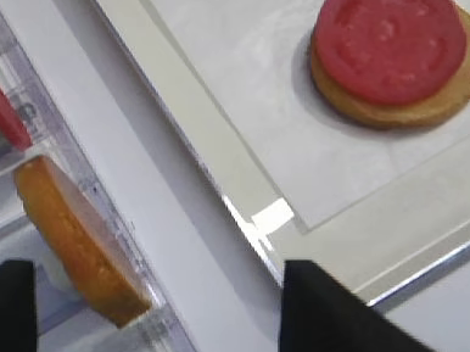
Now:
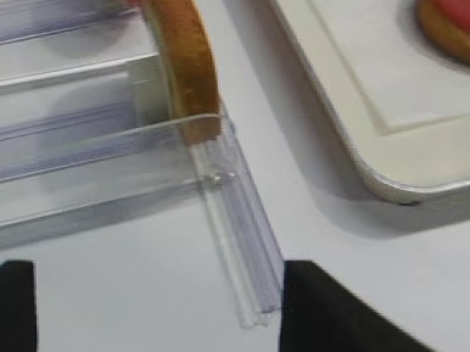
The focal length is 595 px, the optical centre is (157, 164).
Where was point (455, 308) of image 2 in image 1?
out of view
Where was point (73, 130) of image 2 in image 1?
hidden
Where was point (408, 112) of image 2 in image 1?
[325, 201]
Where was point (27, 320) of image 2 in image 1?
on the gripper
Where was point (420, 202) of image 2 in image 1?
hidden
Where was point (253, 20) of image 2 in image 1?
[151, 118]
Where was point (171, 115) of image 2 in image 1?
hidden
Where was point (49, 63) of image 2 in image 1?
out of view
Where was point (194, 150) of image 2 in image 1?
hidden
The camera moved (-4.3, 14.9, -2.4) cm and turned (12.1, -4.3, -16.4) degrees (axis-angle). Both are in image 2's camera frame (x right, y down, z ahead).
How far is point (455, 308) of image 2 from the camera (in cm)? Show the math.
Match in image 1: out of view, so can't triangulate
Depth ~ 27.8 cm
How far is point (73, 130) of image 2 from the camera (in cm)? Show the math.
Match in image 1: hidden, so can't triangulate
Depth ~ 35.4 cm
